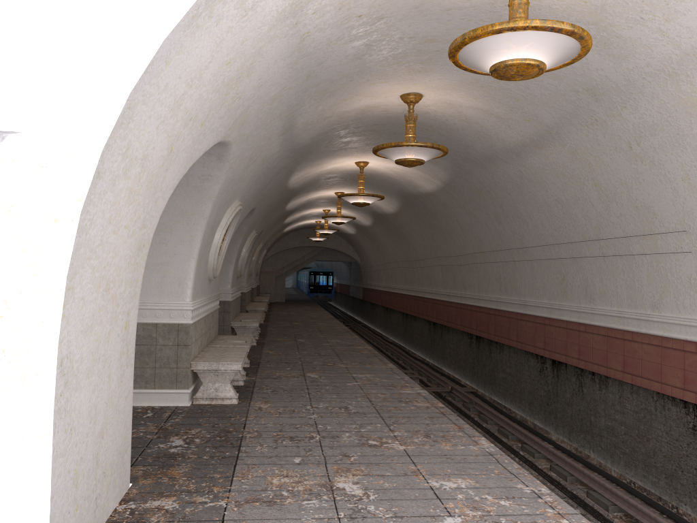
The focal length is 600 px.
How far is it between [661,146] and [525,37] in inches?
119

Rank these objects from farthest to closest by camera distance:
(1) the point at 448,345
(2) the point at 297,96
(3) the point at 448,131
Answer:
(1) the point at 448,345, (3) the point at 448,131, (2) the point at 297,96

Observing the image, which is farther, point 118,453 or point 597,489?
point 597,489

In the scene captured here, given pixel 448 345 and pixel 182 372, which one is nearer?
pixel 182 372

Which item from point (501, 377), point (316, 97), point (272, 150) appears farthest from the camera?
point (501, 377)

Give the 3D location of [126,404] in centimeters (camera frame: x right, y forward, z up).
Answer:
(-157, 425, -101)

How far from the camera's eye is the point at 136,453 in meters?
5.26

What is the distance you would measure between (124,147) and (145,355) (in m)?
4.45

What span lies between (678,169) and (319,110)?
13.7ft

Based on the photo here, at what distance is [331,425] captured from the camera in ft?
20.9

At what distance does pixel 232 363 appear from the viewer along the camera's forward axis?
729cm

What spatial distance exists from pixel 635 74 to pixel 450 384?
9.19 metres

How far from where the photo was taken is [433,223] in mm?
15542

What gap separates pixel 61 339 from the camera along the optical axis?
2.91m

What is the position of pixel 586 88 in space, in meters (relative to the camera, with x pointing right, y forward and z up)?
(2.51, 6.37, 1.82)

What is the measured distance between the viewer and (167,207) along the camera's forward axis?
6903mm

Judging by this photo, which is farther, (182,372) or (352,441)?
(182,372)

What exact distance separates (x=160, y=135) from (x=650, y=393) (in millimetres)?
6705

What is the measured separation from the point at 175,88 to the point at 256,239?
15176 mm

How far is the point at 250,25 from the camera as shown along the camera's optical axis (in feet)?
12.7

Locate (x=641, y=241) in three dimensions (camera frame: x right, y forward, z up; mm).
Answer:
(3588, 7391, 246)

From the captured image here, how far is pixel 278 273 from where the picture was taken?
109 ft

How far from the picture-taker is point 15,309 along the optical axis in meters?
4.42
